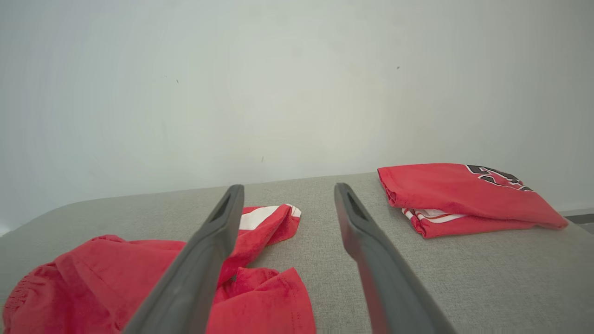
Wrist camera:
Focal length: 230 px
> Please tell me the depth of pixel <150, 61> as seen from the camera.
591 millimetres
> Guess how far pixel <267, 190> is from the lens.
461 millimetres
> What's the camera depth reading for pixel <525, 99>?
565 millimetres
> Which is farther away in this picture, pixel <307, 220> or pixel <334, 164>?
pixel <334, 164>
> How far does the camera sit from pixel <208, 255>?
73 millimetres
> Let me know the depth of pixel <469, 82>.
562 millimetres
